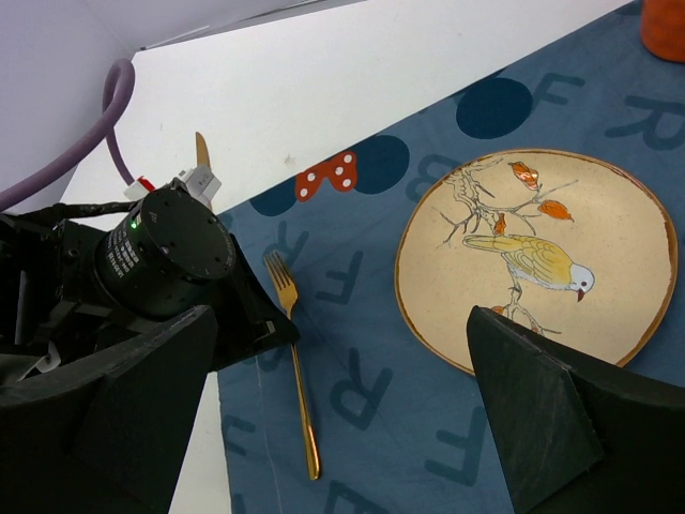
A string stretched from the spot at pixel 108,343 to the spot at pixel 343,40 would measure 0.490 m.
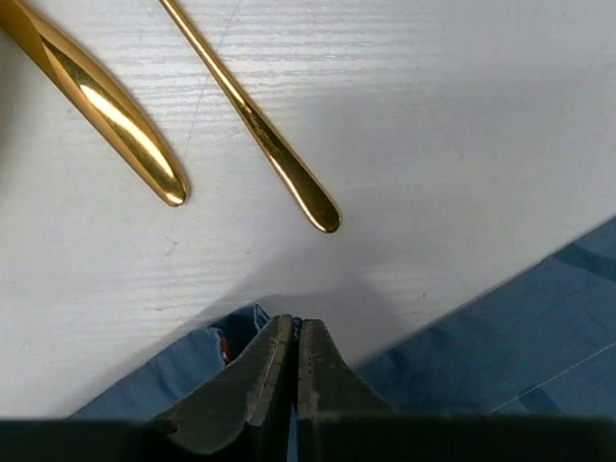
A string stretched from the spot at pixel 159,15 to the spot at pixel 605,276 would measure 0.198 m.
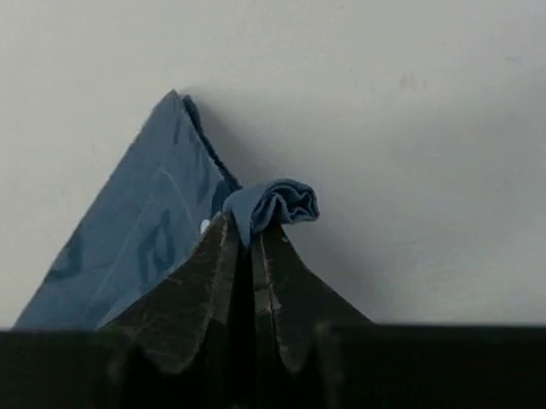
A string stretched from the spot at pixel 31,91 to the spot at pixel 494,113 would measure 0.355 m.
